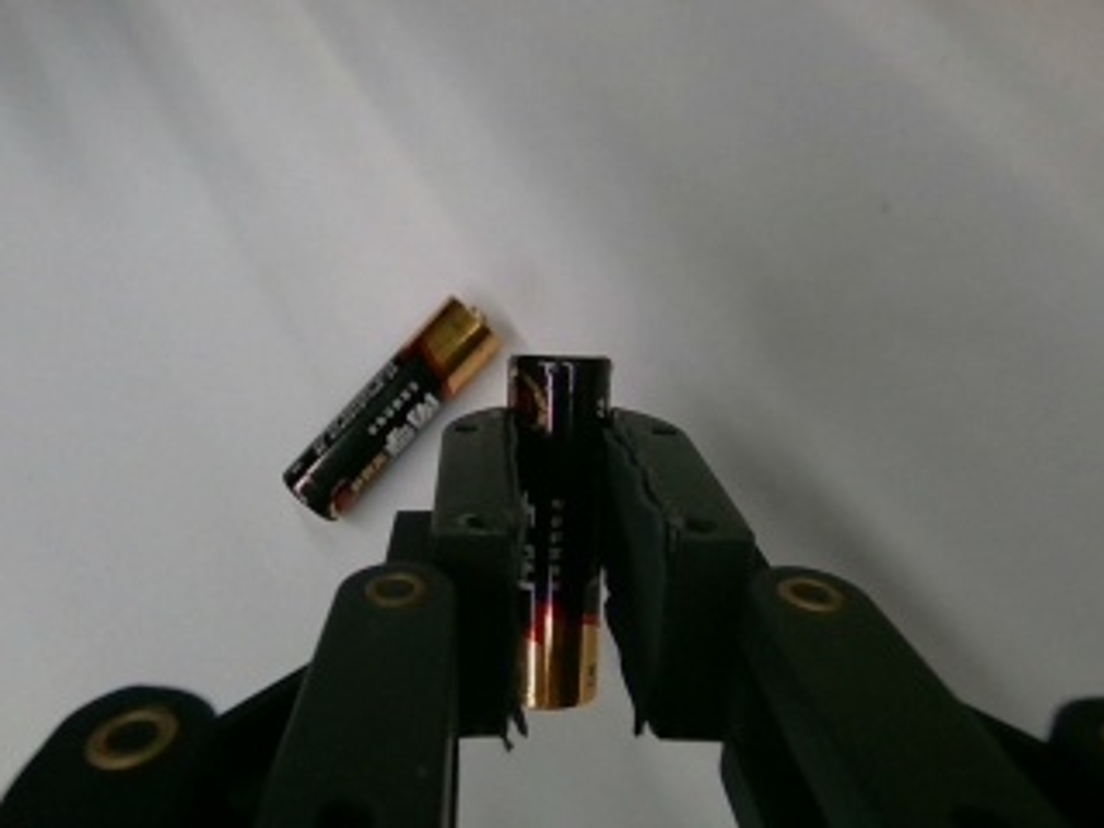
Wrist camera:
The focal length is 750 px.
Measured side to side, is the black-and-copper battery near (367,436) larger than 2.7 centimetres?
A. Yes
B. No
B
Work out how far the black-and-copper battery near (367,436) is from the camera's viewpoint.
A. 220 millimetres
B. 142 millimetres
B
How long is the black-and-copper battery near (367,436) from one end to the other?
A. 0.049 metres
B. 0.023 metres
A
